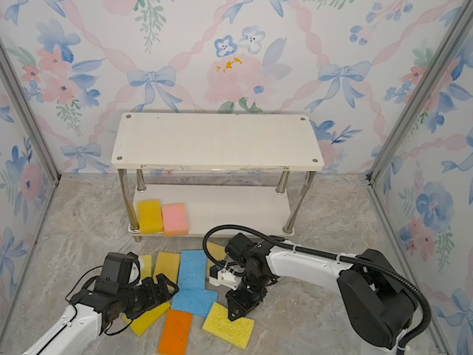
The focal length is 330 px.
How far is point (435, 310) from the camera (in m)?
0.956
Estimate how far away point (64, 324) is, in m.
0.543
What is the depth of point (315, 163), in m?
0.780
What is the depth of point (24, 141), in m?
1.079
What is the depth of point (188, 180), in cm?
121.9
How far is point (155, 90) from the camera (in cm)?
101.2
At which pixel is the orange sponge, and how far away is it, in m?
(174, 338), 0.856 m
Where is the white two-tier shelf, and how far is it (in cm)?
(250, 165), 77.4 cm
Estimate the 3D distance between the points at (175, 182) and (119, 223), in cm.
25.7
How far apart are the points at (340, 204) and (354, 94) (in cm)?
36.0
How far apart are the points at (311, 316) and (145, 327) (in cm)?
44.5
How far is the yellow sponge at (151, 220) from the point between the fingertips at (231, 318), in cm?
35.7
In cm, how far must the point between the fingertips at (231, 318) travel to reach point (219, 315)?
3.4
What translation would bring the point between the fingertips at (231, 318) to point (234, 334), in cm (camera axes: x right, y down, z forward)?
0.4, 3.3, -2.8
